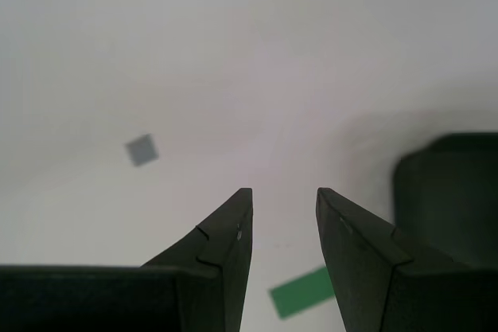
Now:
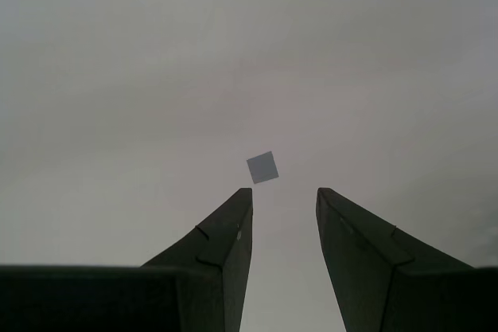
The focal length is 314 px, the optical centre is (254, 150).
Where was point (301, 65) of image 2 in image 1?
[170, 40]
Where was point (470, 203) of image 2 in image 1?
[346, 158]
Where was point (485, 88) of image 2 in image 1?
[353, 43]
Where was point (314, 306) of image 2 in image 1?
hidden
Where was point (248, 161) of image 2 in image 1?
[126, 143]
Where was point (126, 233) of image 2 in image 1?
[13, 230]
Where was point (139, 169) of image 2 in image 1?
[20, 165]
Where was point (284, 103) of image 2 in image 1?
[157, 80]
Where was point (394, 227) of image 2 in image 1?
on the gripper
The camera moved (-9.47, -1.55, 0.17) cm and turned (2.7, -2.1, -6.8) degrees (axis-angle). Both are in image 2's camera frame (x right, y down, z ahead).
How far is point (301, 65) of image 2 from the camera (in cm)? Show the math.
Match in image 1: (170, 40)
Lens distortion: small
Without the rotation = (170, 40) rotated by (-2.7, 2.1, 6.8) degrees = (196, 49)
Parallax in x = 196 - 301 = -105 px
Pixels from centre = 196 - 254 = -58 px
Depth = (focal length * move right - pixels from centre * move ahead) / parallax = (314 * (-9.47) - (-58) * 0.17) / (-105) = (-2973.58 - (-9.86)) / (-105) = -2963.72 / (-105) = 28.2 cm
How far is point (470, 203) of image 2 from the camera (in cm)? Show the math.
Match in image 1: (346, 158)
Lens distortion: small
Without the rotation = (346, 158) rotated by (-2.7, 2.1, 6.8) degrees = (356, 185)
Parallax in x = 356 - 470 = -114 px
Pixels from centre = 356 - 254 = 102 px
Depth = (focal length * move right - pixels from centre * move ahead) / parallax = (314 * (-9.47) - 102 * 0.17) / (-114) = (-2973.58 - 17.34) / (-114) = -2990.92 / (-114) = 26.2 cm
